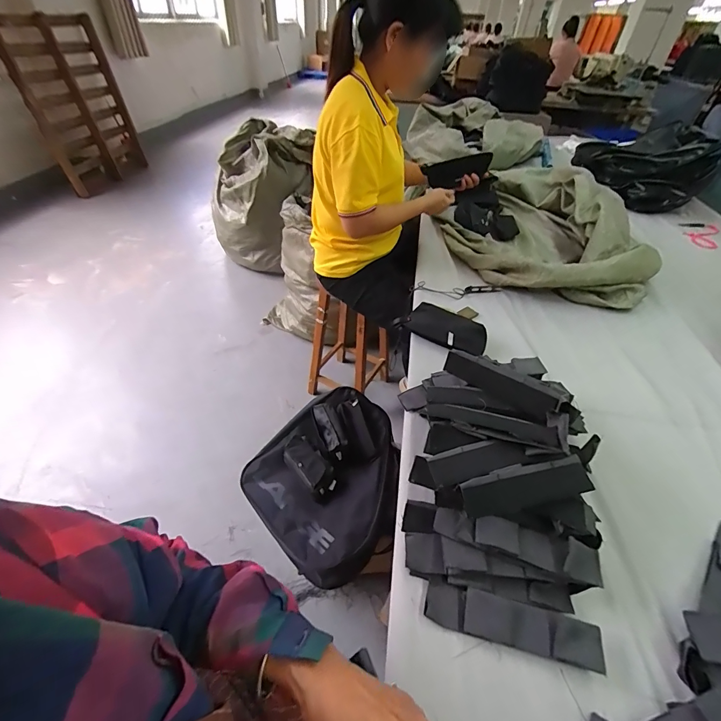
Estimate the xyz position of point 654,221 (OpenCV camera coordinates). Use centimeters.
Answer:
(115.9, -54.8, 144.5)

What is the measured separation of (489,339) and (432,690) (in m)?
0.63

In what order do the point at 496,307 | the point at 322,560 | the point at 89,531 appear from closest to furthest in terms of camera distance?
the point at 89,531, the point at 322,560, the point at 496,307

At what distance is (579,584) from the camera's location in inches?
17.20

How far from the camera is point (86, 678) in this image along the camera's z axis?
175mm

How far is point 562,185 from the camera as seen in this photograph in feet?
4.37

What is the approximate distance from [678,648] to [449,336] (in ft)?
1.84

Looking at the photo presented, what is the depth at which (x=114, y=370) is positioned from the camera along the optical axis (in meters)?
1.76

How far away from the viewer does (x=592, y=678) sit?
15.89 inches

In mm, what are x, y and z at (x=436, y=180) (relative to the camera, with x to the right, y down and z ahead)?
(228, -542, 1104)

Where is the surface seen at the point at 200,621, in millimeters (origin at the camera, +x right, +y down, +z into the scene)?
(-131, 213, 300)

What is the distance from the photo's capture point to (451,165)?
1.10 metres

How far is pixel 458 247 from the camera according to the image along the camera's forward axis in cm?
112.6

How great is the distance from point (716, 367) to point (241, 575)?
1.03 m

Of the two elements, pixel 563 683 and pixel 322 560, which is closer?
pixel 563 683

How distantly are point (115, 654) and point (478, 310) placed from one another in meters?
0.89

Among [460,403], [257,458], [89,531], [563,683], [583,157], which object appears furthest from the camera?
[583,157]

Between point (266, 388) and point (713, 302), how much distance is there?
1572mm

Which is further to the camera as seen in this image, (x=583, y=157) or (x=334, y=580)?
(x=583, y=157)

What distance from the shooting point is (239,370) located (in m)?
1.75

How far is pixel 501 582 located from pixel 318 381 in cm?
119.8

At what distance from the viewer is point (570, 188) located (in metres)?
1.30

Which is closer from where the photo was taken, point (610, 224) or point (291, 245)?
point (610, 224)
